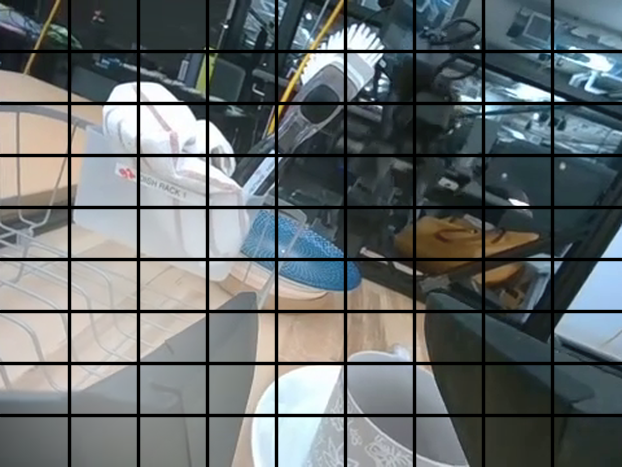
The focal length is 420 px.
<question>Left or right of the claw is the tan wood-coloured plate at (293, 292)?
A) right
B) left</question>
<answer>B) left</answer>
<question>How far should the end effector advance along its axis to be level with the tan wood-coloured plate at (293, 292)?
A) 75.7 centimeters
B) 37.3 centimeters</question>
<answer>B) 37.3 centimeters</answer>
